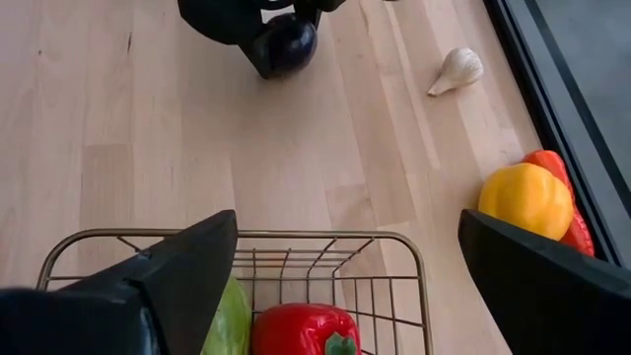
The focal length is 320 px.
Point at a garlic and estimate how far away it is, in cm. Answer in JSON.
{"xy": [463, 69], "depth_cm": 37.2}
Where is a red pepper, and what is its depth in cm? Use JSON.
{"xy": [299, 328], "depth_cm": 21.9}
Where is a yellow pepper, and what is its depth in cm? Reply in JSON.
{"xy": [525, 196], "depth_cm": 29.7}
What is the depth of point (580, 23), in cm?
182.1
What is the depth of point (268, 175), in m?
0.336
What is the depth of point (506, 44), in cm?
44.4
